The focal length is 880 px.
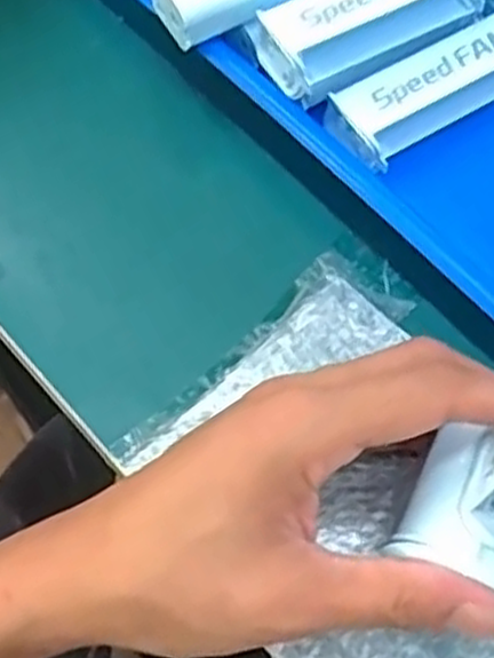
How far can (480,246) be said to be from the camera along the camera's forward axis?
1.328 feet

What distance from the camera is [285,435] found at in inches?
10.23

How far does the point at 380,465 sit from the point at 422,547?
0.066 meters

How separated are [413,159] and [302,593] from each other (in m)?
0.208

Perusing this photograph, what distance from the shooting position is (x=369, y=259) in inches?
14.51

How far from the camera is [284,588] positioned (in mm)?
258

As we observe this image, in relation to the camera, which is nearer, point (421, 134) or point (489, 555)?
point (489, 555)

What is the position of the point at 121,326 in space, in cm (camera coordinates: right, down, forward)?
(-5.3, -0.1, 37.6)

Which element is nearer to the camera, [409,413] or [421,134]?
[409,413]

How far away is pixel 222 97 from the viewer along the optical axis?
0.430 meters

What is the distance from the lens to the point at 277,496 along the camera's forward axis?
26.0 centimetres

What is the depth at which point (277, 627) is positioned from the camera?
0.258 m

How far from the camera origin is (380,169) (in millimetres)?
375

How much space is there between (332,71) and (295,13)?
29 mm

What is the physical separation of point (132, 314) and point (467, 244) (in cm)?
15.7

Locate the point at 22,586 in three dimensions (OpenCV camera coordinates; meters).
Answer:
(-0.067, 0.077, 0.270)

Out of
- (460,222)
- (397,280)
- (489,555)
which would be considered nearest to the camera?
(489,555)

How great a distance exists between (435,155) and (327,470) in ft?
0.611

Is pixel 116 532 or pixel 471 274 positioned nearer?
pixel 116 532

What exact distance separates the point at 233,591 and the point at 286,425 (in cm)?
4.9

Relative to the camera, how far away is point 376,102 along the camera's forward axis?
370 mm

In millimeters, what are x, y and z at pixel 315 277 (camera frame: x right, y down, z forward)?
(28, -22, 365)

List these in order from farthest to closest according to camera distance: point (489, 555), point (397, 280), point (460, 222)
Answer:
point (460, 222) → point (397, 280) → point (489, 555)
